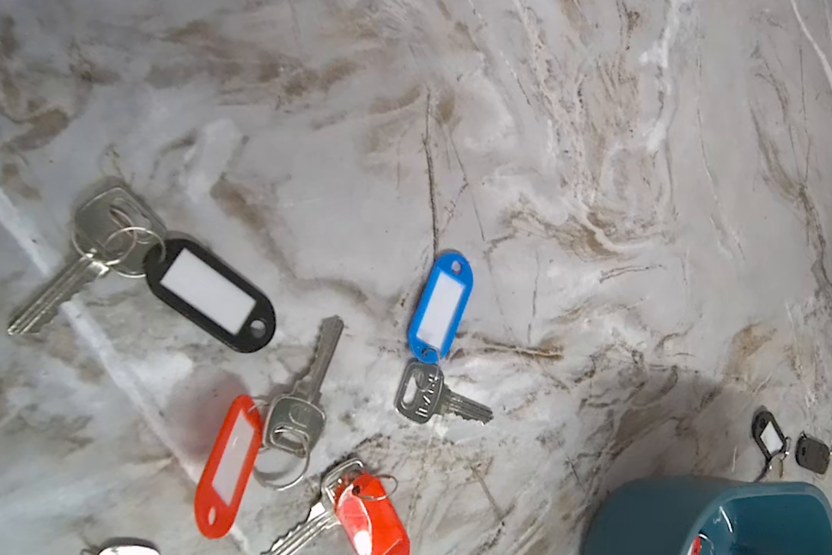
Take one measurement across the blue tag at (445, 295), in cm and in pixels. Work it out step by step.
Real span ≈ 4.8 cm
Edges: (422, 360), (460, 255)
Span in the image = √((460 − 422)² + (360 − 255)²) = 112 px
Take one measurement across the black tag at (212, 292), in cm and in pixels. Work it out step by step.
Real span ≈ 2.2 cm
Edges: (192, 321), (230, 268)
Span in the image = √((230 − 192)² + (321 − 268)²) = 65 px
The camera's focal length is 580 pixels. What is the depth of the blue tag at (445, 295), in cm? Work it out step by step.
Distance = focal length × real span ÷ span in the image = 580 × 4.8 ÷ 112 = 24.9 cm
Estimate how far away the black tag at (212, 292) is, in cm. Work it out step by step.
Distance = focal length × real span ÷ span in the image = 580 × 2.2 ÷ 65 = 19.6 cm
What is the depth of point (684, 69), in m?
0.352
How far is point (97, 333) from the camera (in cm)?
18.7
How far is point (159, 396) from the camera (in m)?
0.198
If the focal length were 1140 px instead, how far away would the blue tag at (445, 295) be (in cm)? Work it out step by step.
Distance = focal length × real span ÷ span in the image = 1140 × 4.8 ÷ 112 = 48.9 cm
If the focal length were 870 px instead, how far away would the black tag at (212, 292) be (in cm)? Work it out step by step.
Distance = focal length × real span ÷ span in the image = 870 × 2.2 ÷ 65 = 29.4 cm
